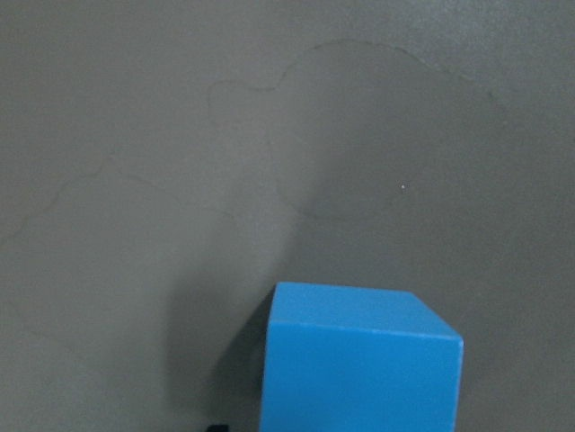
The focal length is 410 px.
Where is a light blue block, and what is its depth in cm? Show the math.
Location: (362, 359)
Edges: (266, 356), (460, 370)
Size in the image = √((460 − 266)² + (370 − 356)²) = 195 px
Physical size ≈ 4.9 cm
Distance from the camera = focal length × physical size ÷ size in the image = 410 × 4.9 ÷ 195 = 10.3 cm
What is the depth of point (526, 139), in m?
0.154
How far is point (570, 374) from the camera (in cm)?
15.9
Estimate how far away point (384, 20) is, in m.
0.153
